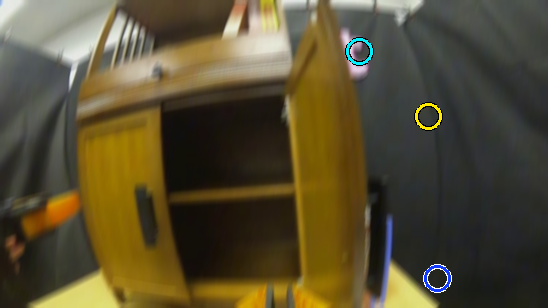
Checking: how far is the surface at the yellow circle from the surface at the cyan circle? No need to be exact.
about 554 mm
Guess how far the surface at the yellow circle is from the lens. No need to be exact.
about 1084 mm
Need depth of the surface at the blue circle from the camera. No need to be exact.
about 959 mm
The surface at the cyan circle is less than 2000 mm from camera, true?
yes
